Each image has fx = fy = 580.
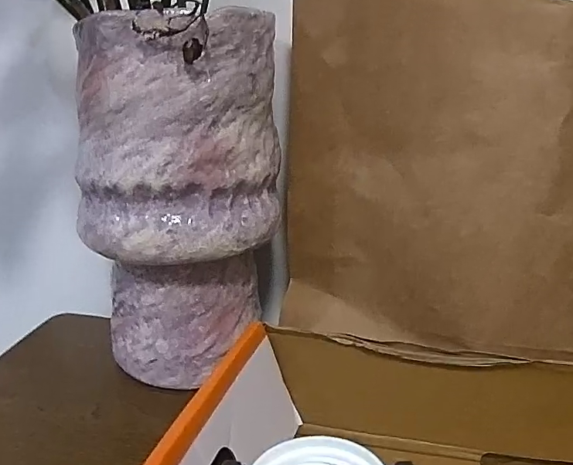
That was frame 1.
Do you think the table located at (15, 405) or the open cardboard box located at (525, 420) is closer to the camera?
the open cardboard box
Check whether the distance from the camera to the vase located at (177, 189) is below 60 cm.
yep
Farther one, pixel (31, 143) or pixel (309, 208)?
pixel (31, 143)
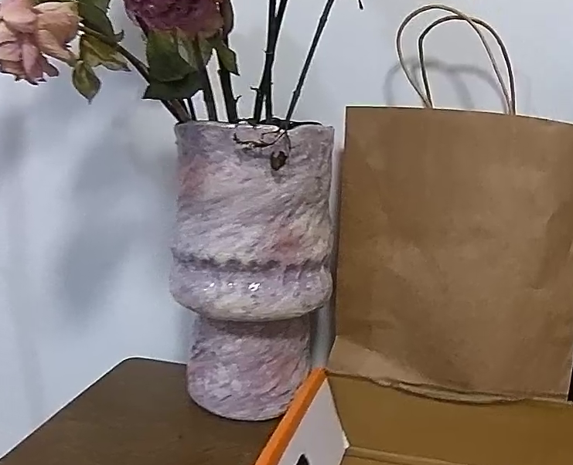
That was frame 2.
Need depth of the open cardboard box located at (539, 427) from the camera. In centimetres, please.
36.7 cm
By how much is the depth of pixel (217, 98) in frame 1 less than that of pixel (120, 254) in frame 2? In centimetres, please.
28.6 cm
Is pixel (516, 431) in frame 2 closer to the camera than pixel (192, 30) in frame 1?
nope
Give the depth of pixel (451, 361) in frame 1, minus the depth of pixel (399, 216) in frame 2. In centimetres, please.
-16.9 cm
